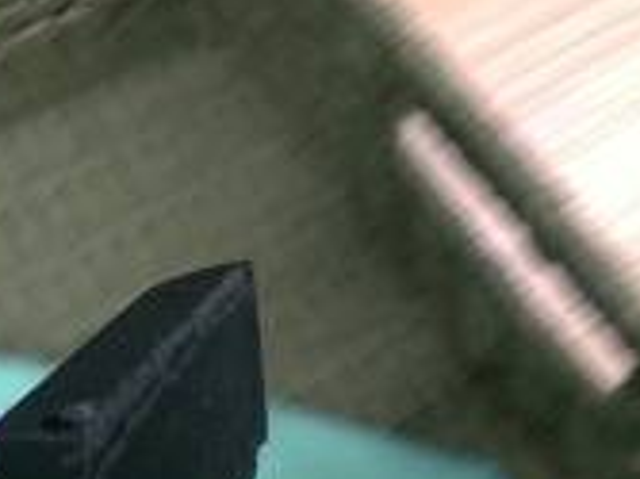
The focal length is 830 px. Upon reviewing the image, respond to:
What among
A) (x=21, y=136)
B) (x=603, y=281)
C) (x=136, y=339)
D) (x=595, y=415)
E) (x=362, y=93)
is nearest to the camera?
(x=136, y=339)

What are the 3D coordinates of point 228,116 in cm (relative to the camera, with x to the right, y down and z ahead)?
(-2.9, -4.2, 30.3)

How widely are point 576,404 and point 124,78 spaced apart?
201mm

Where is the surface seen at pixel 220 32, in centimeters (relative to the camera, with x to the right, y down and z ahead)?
(-3.3, -7.4, 31.6)

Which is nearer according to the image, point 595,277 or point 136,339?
point 136,339

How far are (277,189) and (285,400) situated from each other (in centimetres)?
7.2

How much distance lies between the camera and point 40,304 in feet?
0.907

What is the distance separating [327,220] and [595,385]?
0.124m

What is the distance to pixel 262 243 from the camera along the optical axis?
279 millimetres

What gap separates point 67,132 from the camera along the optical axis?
306 millimetres

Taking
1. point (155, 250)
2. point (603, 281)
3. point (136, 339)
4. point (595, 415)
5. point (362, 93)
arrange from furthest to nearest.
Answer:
point (155, 250)
point (362, 93)
point (595, 415)
point (603, 281)
point (136, 339)

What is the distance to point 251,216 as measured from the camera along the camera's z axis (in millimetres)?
284

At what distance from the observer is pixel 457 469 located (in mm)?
223

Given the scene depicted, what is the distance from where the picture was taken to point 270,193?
287 millimetres

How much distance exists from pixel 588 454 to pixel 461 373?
5.6 centimetres

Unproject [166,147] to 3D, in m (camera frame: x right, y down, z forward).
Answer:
(-0.049, -0.031, 0.299)

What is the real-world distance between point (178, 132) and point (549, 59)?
13.8 centimetres

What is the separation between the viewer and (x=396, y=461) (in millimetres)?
221

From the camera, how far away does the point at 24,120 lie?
309mm

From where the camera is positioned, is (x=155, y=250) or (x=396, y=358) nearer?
(x=396, y=358)

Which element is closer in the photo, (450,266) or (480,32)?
(450,266)

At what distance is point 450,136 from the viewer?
16.2 cm

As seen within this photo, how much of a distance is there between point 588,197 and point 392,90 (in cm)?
12.7
